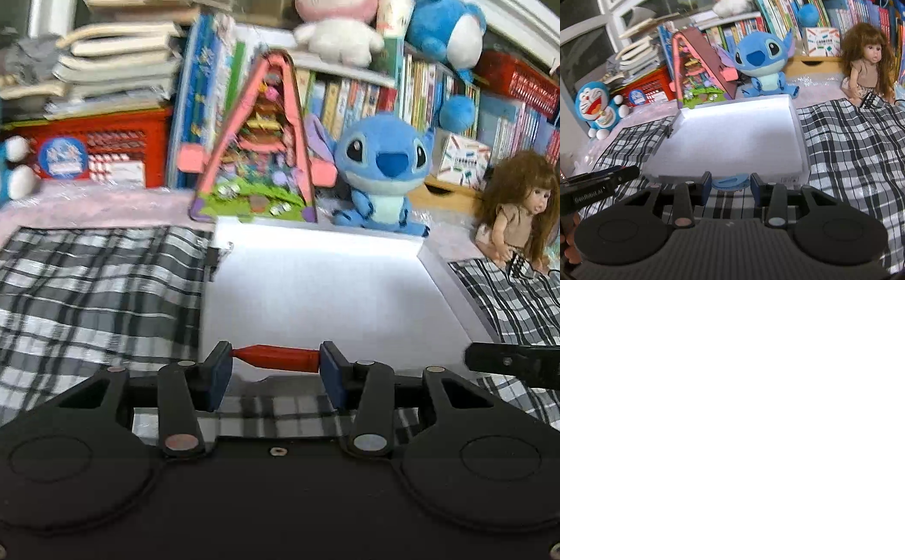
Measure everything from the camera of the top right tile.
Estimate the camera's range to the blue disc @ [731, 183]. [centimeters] 14.6 cm
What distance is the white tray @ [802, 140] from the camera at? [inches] 10.0 in
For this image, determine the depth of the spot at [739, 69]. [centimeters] 41.4 cm
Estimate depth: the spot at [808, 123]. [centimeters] 31.6 cm
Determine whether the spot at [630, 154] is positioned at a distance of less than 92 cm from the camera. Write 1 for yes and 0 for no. 1
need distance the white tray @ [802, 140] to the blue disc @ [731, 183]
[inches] 6.6 in
